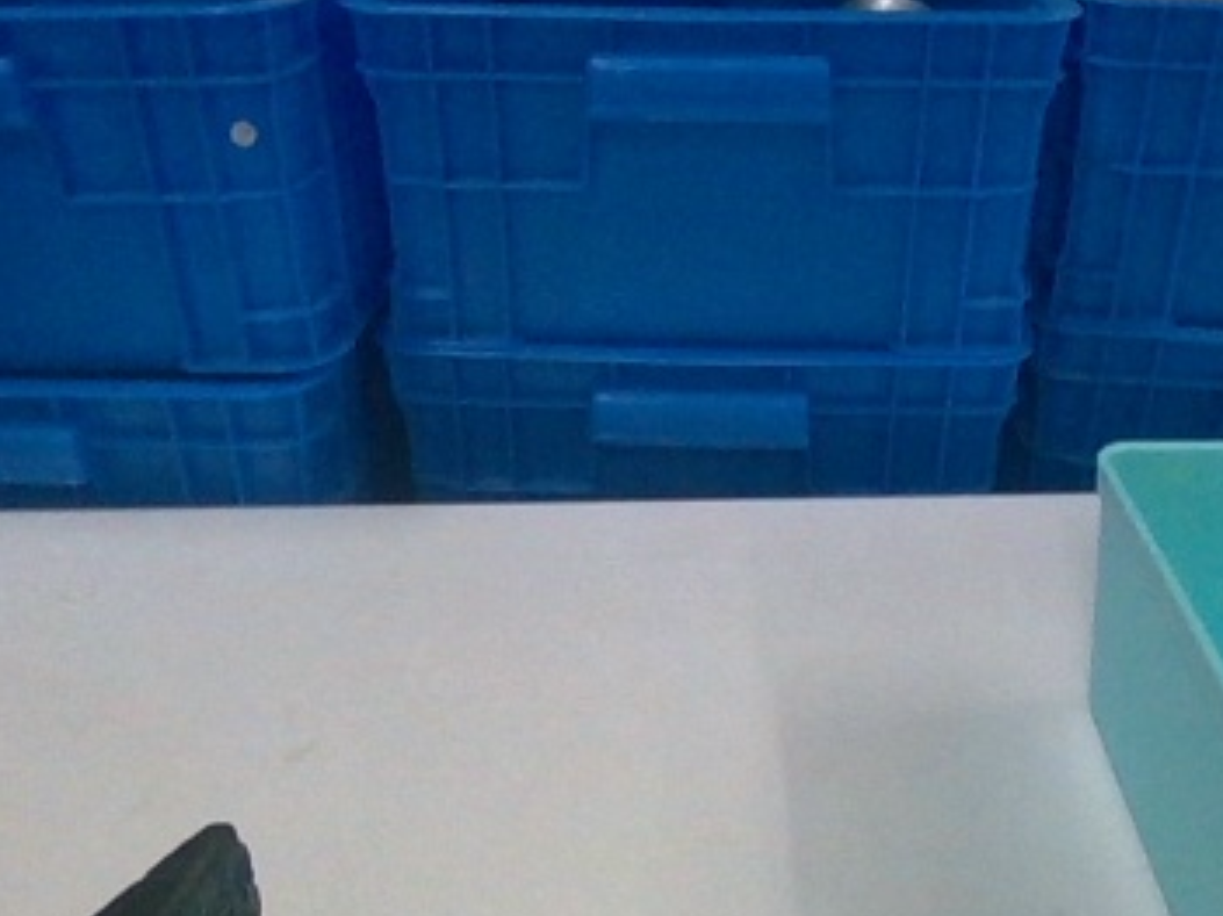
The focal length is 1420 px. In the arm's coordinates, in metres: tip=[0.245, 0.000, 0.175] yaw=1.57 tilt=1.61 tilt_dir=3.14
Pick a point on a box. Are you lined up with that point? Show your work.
Box: pixel (1182, 705)
Going straight down, the gripper lands: below the image
Gap right in the image ≈ 0.121 m
Gap up in the image ≈ 0.245 m
Image right, in the arm's axes = (cos(yaw), sin(yaw)) = (cos(1.57), sin(1.57)) = (0.001, 1.000)
Image up, in the arm's axes = (-sin(yaw), cos(yaw)) = (-1.000, 0.001)
Move = gap right × image right + gap up × image up = 0.121 × (0.001, 1.000) + 0.245 × (-1.000, 0.001) = (-0.245, 0.121) m
Target = tip + move = (0.245, 0.000) + (-0.245, 0.121) = (0.000, 0.121) m
Length of the move = √((-0.245)² + 0.121²) = 0.273 m
Lined up (within 0.02 m)? 0.273 ≥ 0.02, so no
